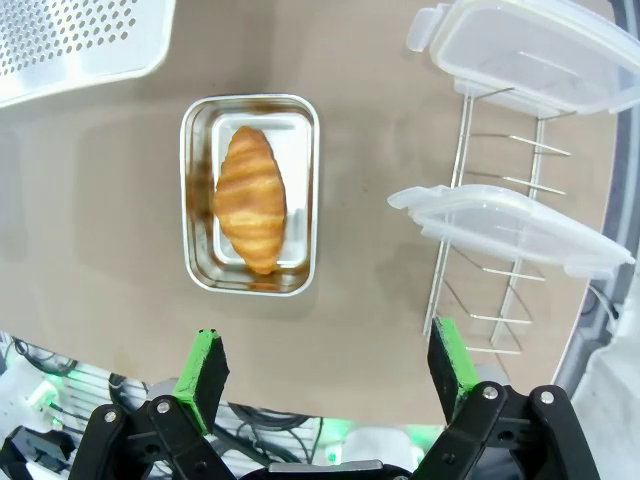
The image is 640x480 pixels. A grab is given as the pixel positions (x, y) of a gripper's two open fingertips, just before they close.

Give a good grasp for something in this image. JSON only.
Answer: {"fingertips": [[211, 197], [296, 203]]}

